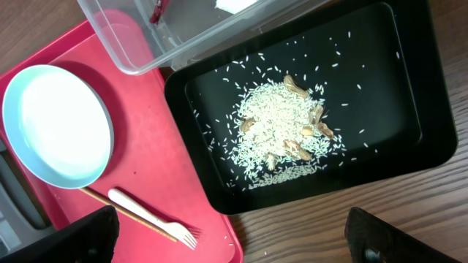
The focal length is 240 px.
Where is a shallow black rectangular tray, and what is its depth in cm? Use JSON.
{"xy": [398, 108], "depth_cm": 26.3}
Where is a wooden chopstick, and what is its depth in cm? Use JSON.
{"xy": [88, 191], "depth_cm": 37.4}
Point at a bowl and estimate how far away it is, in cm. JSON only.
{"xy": [57, 123], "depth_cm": 35.8}
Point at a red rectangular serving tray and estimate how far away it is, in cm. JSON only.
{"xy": [150, 171], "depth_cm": 34.8}
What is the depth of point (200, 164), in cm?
30.0
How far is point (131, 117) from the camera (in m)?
0.333
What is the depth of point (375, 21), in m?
0.247
